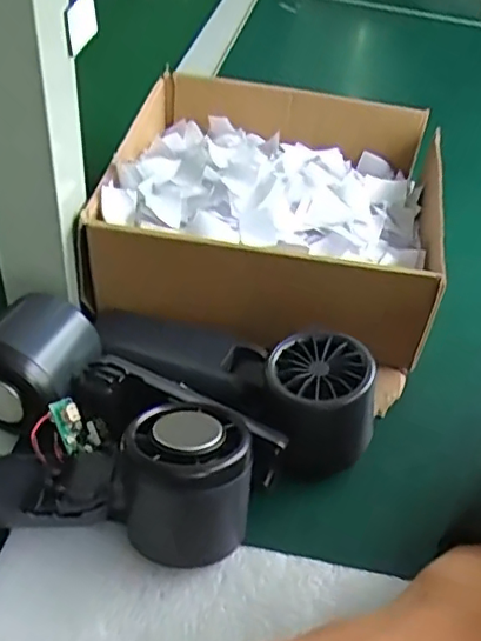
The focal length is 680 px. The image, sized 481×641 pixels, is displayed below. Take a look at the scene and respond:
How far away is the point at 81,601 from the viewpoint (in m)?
0.277

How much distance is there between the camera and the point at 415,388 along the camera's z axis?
399 millimetres

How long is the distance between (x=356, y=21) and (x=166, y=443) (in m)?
0.846

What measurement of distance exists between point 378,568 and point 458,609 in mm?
82

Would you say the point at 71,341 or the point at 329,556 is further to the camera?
the point at 71,341

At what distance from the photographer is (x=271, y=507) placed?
1.045ft

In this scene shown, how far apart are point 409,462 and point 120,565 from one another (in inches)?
6.47

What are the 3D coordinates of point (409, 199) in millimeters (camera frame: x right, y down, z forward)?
(120, -85, 488)

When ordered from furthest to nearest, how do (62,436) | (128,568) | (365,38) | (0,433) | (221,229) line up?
(365,38)
(221,229)
(0,433)
(62,436)
(128,568)

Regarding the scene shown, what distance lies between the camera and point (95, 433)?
0.324 metres

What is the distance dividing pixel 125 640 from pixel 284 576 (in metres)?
0.072

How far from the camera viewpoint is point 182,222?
0.394 metres

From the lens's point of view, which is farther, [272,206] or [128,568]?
[272,206]

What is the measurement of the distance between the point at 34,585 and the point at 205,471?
89 mm

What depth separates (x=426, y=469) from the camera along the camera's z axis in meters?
0.359

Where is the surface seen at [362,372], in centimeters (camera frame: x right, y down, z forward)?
(5.9, 2.5, 32.4)

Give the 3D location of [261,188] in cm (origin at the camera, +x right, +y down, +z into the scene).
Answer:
(1.3, -7.6, 40.3)

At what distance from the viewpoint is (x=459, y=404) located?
0.397 metres

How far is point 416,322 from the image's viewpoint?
379 millimetres

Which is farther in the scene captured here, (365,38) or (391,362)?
(365,38)

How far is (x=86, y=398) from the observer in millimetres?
336

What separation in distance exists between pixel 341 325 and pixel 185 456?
15.1cm

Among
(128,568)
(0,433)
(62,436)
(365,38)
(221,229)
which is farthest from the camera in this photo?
(365,38)
